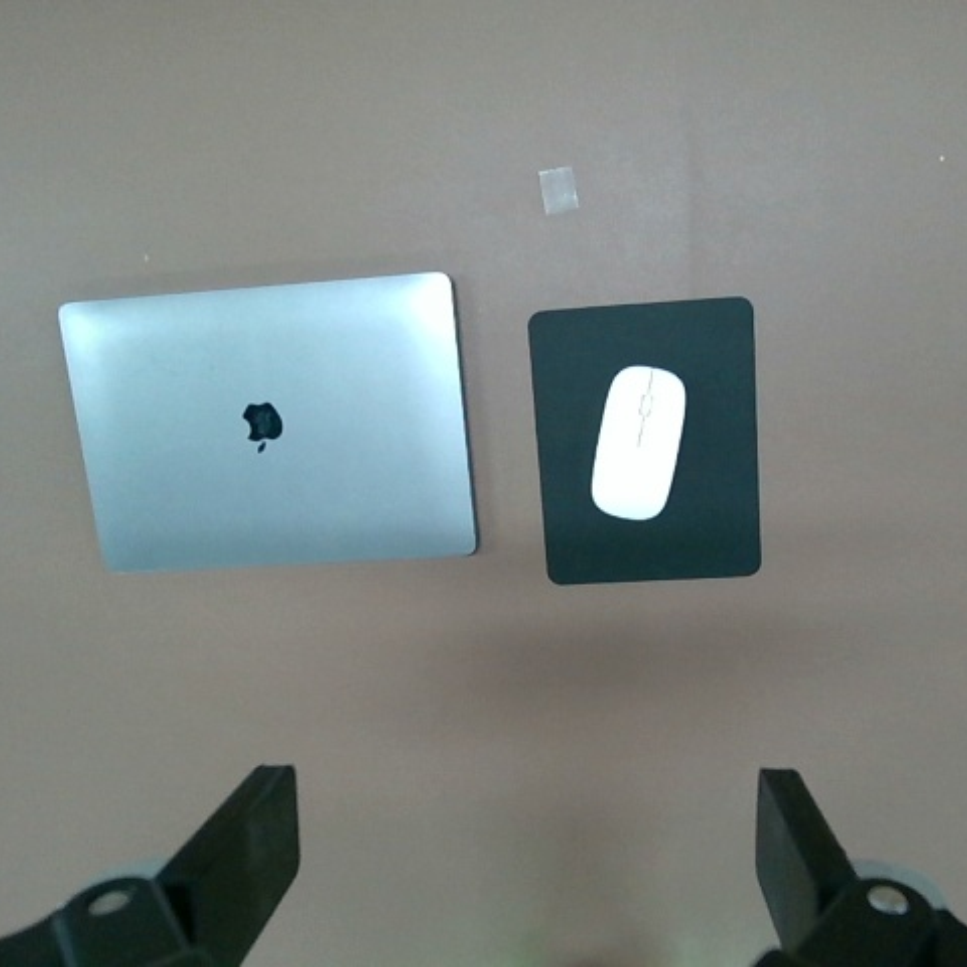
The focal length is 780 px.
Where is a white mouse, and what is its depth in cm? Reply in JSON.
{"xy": [641, 428], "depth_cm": 57.9}
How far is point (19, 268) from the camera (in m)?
0.593
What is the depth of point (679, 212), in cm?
55.2
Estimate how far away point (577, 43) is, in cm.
53.7
